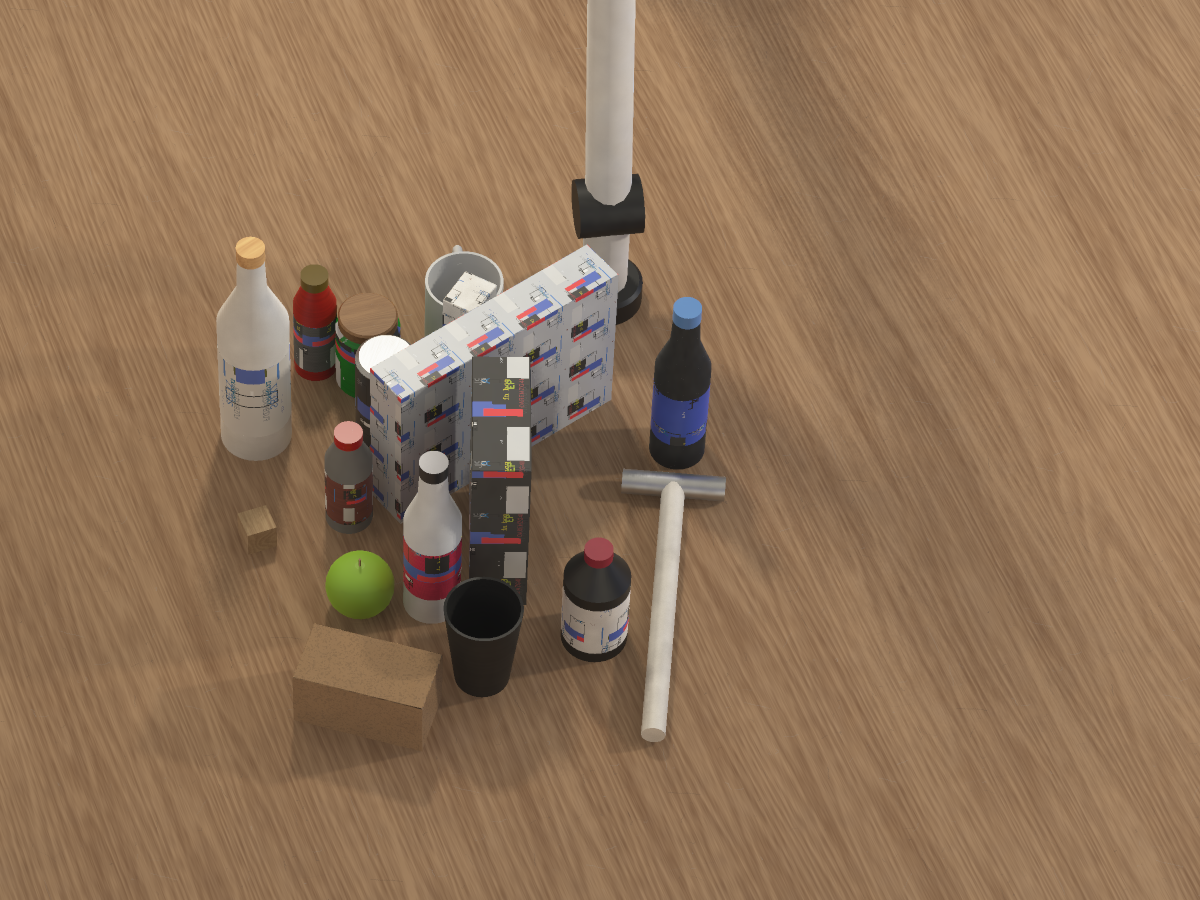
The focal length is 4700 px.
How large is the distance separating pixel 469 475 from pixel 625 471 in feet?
0.547

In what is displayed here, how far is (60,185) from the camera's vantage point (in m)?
5.262

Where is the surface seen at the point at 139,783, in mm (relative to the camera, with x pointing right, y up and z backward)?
(-466, -337, -4756)

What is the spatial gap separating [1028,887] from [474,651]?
606mm

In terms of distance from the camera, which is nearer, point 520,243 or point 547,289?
point 547,289

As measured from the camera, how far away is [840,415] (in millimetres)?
5093

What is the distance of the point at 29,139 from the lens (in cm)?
530.4

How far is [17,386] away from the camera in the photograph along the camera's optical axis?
16.656 ft

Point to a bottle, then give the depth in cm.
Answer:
(431, 542), 478.9 cm

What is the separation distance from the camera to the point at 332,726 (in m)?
4.801

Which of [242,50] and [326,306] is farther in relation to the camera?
[242,50]

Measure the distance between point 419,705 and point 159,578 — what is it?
355mm

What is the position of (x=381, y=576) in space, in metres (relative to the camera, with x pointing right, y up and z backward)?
(-0.226, -0.131, -4.858)

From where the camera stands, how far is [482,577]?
15.727 feet

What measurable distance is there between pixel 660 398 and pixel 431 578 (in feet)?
1.071

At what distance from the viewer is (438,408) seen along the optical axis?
487.4 centimetres

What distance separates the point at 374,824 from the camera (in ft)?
15.534
